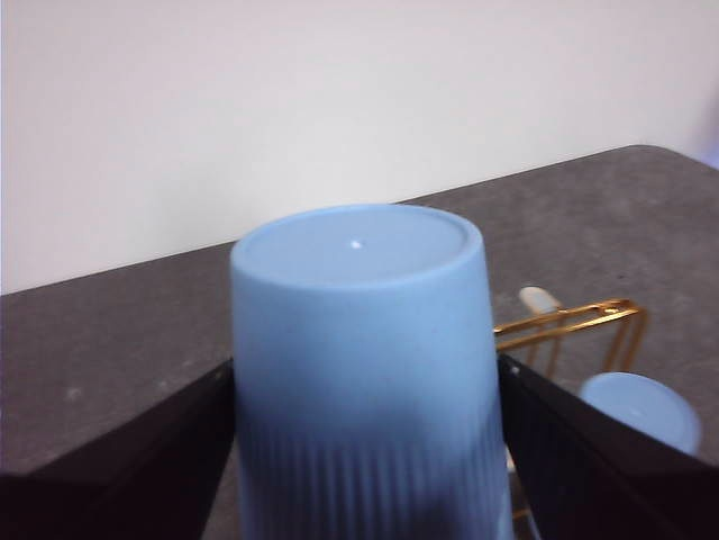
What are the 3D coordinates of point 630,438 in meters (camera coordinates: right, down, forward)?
(0.045, 0.029, 0.089)

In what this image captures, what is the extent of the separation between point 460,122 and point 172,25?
393 millimetres

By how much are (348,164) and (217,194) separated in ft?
0.582

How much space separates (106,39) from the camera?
0.502 meters

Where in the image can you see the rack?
[573,320]

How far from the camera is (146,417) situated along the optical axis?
97 millimetres

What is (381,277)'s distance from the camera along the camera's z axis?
0.094 metres

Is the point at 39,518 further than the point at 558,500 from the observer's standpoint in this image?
No

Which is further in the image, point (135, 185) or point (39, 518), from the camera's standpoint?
point (135, 185)

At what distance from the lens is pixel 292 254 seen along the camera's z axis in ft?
0.345

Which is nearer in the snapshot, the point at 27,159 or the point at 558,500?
the point at 558,500

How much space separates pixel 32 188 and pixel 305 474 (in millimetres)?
575

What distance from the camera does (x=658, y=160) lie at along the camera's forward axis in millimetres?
879

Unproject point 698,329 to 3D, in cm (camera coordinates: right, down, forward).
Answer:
(35.3, 6.2, 54.7)

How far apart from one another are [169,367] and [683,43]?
2.949ft

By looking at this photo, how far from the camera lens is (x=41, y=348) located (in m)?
0.540

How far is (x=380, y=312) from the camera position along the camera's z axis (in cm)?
9.3

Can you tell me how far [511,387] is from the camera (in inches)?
4.62
